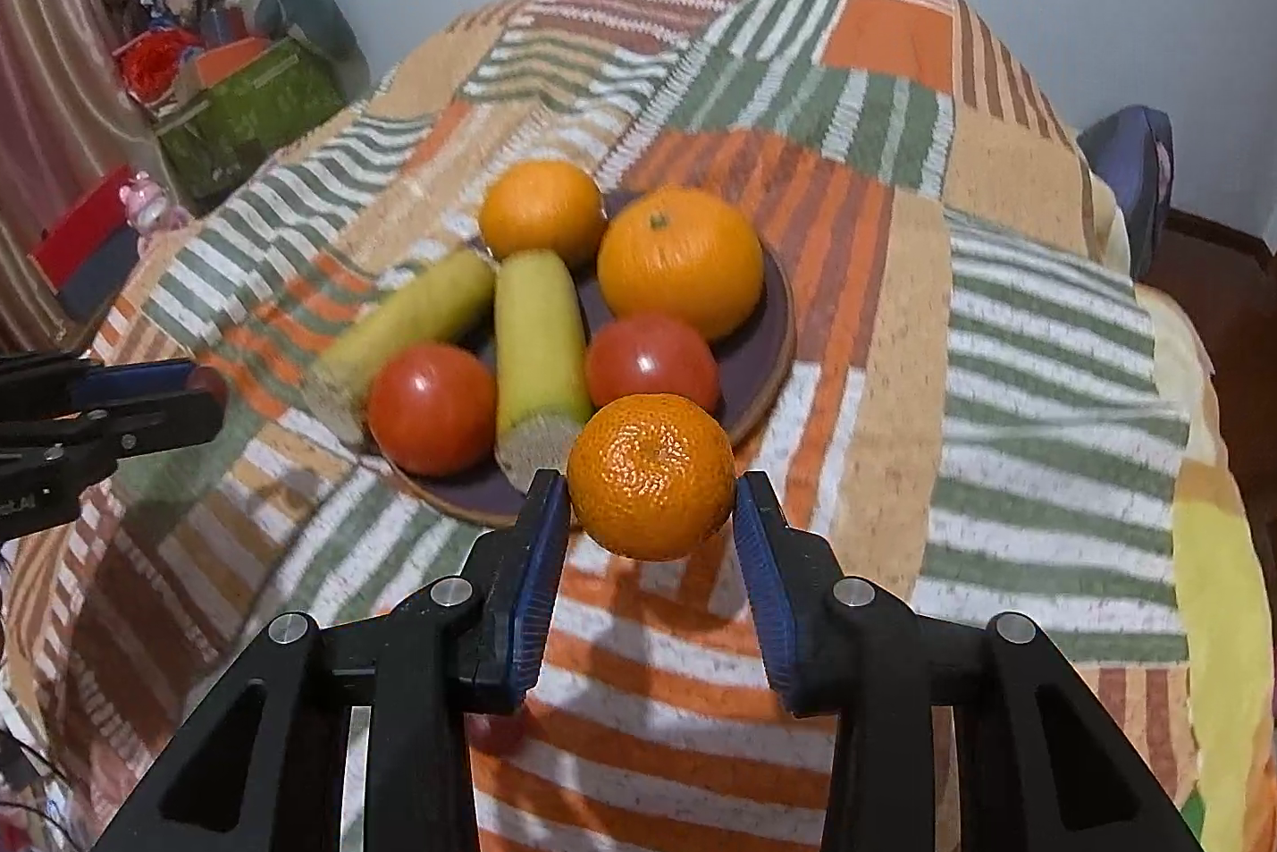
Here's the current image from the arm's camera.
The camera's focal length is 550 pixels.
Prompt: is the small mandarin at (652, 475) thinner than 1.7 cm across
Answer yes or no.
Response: No.

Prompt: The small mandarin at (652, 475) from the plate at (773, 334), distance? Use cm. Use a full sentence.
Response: The 3D distance between the small mandarin at (652, 475) and the plate at (773, 334) comes to 12.3 cm.

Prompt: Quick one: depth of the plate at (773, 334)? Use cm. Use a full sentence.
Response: Looking through the camera, the plate at (773, 334) is about 21.8 cm away.

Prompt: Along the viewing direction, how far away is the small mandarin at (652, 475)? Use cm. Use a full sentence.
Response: The small mandarin at (652, 475) sits 11.0 cm from the camera.

